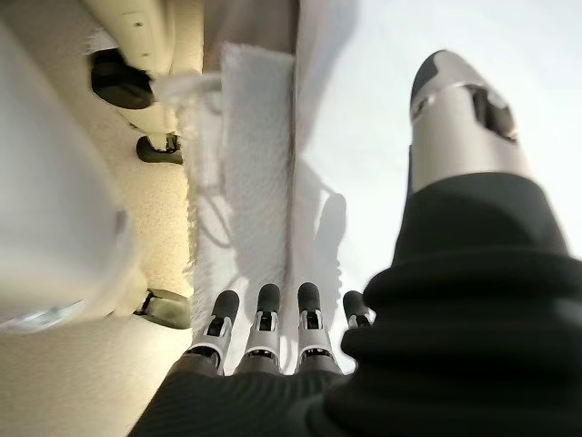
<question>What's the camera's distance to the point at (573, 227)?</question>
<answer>Roughly 0.233 m from the viewpoint.</answer>
